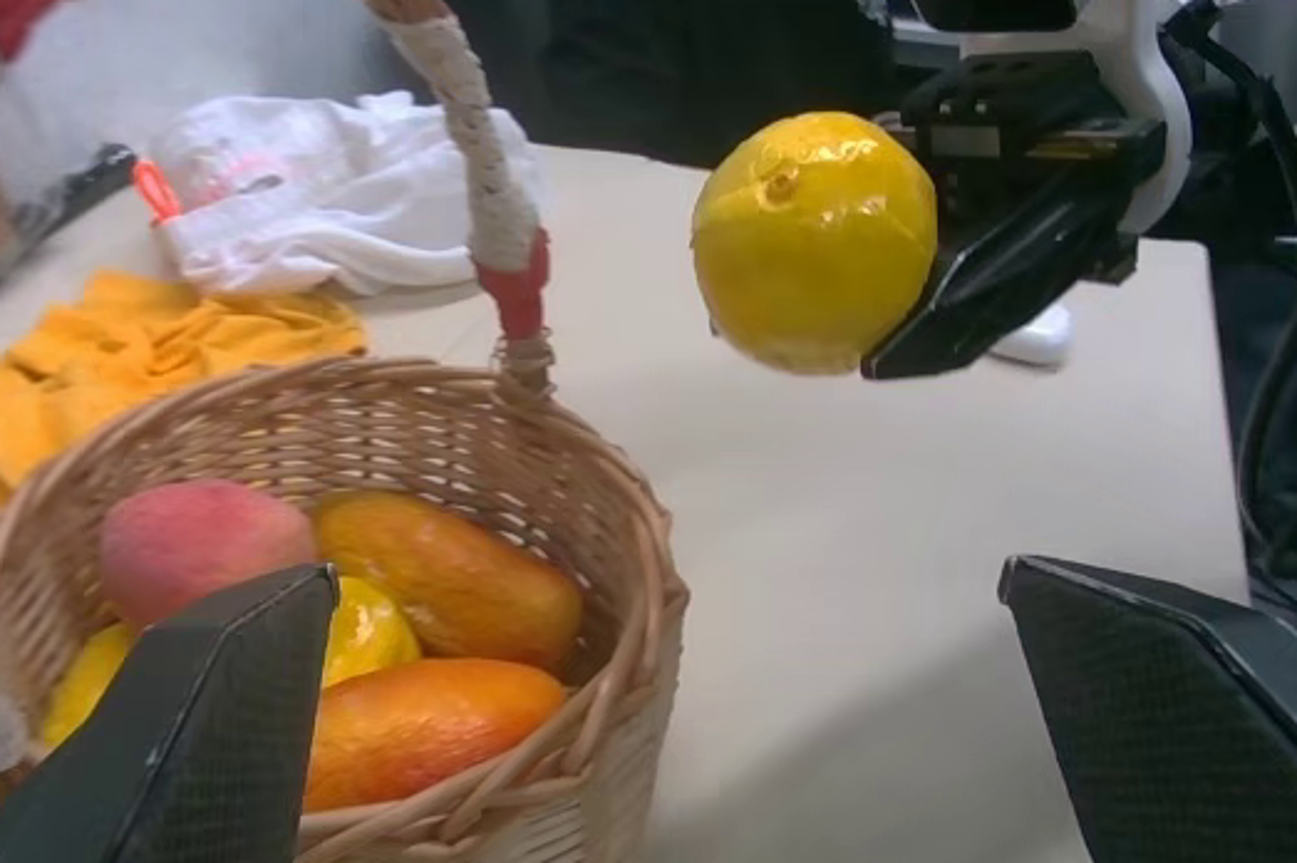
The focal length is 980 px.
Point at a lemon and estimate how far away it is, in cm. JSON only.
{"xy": [817, 214], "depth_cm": 19.8}
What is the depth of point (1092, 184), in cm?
22.5
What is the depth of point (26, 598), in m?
0.272
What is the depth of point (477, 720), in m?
0.244
